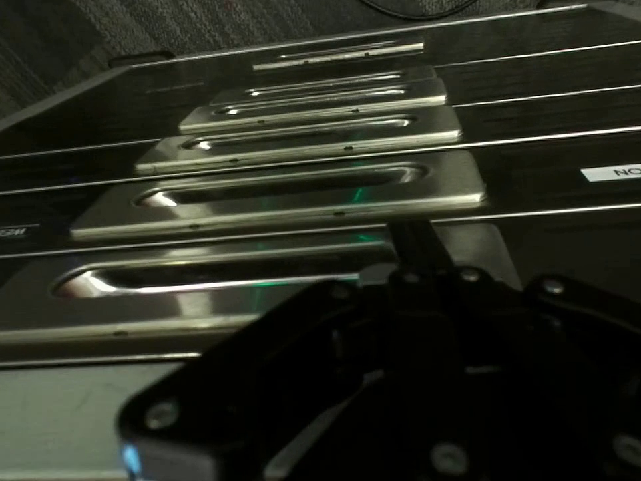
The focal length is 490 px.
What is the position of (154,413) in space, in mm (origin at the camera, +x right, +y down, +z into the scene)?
(-27, 29, 82)

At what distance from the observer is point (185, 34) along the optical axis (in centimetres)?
95.8

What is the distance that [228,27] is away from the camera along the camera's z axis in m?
0.938

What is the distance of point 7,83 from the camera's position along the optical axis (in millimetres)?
1061

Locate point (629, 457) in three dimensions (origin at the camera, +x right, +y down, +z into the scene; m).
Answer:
(0.041, 0.029, 0.063)

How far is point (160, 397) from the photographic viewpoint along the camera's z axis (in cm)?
8.6

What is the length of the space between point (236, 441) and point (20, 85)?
121.1cm

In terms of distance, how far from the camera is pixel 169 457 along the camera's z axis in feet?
0.246

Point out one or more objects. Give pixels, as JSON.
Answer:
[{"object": "silver recessed handle", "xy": [207, 274]}]

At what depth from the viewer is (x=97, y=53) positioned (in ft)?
3.285

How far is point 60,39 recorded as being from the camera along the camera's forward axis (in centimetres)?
99.8

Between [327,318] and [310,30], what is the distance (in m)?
0.911

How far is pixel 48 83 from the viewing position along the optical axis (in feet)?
3.439
